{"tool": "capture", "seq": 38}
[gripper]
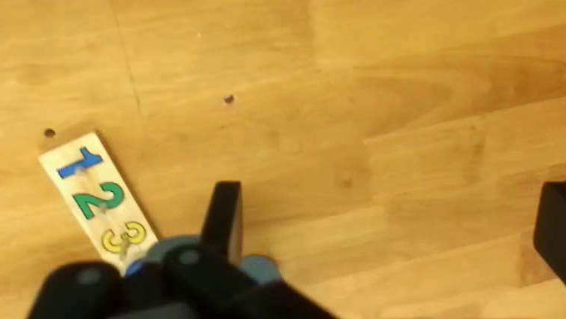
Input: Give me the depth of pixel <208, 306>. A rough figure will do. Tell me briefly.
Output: Pixel <208, 306> sits about 10 cm away.
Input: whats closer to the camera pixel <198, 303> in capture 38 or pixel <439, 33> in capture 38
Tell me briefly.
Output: Going with pixel <198, 303> in capture 38.
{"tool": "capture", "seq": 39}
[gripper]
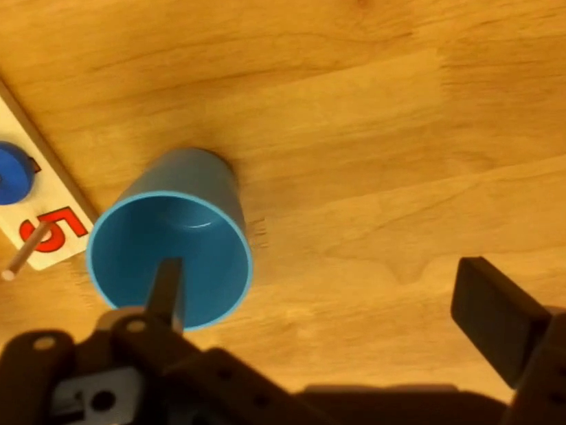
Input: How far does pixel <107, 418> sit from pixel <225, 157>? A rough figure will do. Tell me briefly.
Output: 20 cm or so.
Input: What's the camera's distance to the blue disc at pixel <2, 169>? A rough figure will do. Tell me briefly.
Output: It's 27 cm away.
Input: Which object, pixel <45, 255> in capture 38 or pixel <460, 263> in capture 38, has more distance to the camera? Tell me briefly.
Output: pixel <460, 263> in capture 38
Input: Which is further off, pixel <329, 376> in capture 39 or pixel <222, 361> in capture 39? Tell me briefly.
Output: I think pixel <329, 376> in capture 39.
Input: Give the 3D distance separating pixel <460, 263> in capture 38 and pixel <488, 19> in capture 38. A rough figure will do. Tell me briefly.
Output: roughly 27 cm
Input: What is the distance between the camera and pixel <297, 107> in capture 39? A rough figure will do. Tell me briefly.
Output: Somewhere near 29 cm.
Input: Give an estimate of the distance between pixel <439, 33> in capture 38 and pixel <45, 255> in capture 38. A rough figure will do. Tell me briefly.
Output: I get 43 cm.
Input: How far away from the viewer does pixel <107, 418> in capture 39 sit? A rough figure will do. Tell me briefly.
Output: Its depth is about 11 cm.
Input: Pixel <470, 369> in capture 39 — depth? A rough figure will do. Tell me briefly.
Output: It's about 38 cm away.
